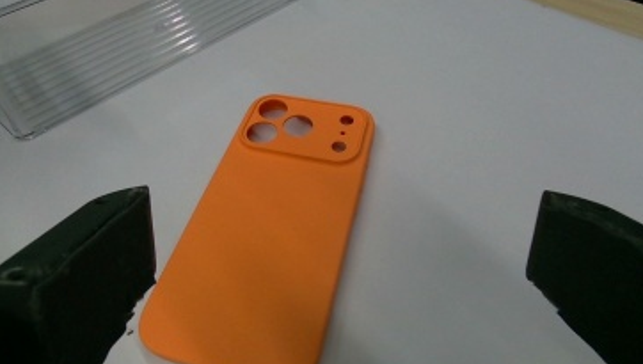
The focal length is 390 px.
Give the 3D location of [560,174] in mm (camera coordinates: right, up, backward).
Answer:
(126, 4, -210)

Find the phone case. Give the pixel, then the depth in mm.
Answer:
(272,231), 178 mm

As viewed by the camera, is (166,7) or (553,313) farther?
(166,7)

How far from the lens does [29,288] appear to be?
46 millimetres

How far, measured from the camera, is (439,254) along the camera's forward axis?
184mm

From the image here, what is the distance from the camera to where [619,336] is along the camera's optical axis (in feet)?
0.24

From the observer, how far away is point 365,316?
16.8 cm

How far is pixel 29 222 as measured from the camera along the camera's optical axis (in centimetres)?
19.7

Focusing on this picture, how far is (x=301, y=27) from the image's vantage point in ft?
0.98

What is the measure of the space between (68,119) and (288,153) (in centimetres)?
15.6

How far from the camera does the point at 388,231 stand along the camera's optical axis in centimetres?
19.1

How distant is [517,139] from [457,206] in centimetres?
6.3

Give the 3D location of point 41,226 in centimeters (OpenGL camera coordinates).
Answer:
(-14.7, -2.3, -19.5)

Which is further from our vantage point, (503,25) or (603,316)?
(503,25)

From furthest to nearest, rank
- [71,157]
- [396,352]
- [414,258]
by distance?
[71,157], [414,258], [396,352]

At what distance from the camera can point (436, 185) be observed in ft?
0.68

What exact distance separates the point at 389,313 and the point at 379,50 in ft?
0.61
